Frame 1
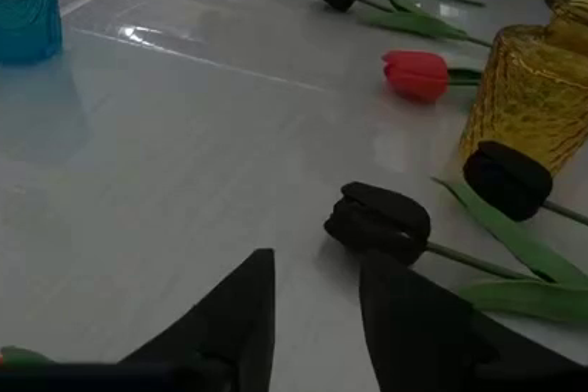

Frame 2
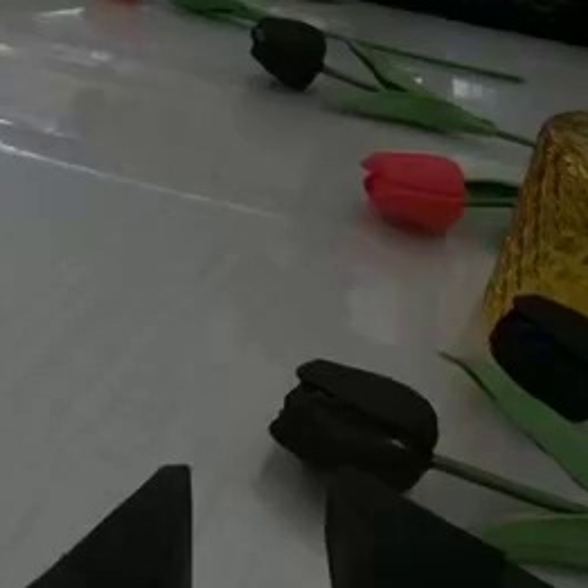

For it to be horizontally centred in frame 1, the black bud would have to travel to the left.
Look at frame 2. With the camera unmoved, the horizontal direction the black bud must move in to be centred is left.
